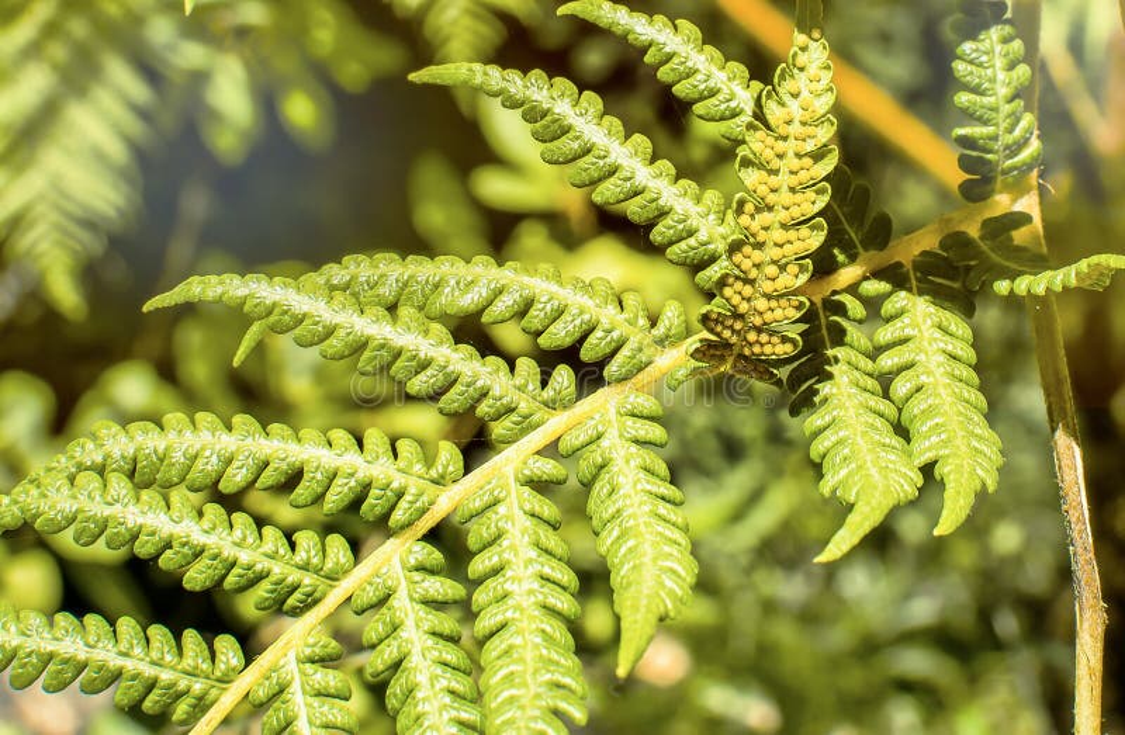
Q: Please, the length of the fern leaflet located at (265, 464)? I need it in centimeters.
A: About 3.2 cm.
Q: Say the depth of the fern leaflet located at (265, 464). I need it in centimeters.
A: About 11.5 cm.
